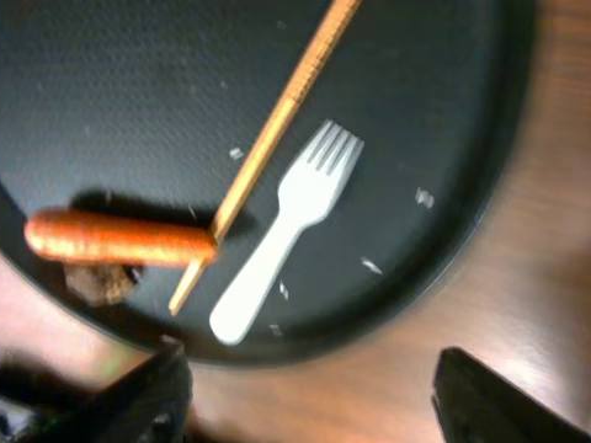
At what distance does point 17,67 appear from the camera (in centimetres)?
24.9

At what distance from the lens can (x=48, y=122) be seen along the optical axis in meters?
0.257

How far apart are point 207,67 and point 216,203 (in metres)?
0.077

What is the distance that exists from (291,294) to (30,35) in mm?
217

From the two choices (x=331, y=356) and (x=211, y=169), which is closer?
(x=211, y=169)

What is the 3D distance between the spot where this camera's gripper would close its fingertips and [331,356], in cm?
17.5

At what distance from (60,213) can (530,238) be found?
0.891 feet

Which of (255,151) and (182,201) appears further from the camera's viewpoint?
(182,201)

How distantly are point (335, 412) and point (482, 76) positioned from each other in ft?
0.760

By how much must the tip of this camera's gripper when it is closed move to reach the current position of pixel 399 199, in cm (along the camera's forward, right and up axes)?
(11.1, 5.0, 4.6)

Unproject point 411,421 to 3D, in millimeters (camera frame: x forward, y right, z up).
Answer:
(262, 78, -133)

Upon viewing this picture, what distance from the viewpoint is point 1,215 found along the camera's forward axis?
293 mm

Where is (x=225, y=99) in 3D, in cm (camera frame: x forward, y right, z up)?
(21.5, -3.7, 6.6)

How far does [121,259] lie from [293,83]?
0.484 ft

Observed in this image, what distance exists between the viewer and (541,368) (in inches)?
8.67

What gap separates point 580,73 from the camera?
6.48 inches

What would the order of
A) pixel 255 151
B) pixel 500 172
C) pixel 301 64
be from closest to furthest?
1. pixel 500 172
2. pixel 301 64
3. pixel 255 151

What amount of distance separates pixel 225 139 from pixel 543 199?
16.7 cm

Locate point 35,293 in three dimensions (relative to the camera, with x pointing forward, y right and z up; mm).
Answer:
(329, -209, -58)

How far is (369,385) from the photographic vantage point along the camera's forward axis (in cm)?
26.1

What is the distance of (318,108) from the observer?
0.663 ft

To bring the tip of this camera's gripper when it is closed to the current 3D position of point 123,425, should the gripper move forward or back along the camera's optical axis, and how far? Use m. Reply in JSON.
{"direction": "back", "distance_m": 0.031}

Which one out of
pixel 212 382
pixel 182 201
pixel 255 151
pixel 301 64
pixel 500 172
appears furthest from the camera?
pixel 212 382

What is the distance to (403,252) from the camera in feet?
0.707

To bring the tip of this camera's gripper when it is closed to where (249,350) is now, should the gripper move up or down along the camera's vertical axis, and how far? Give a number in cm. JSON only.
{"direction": "down", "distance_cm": 5.0}

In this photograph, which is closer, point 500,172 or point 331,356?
point 500,172

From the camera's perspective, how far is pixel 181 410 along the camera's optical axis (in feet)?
0.301
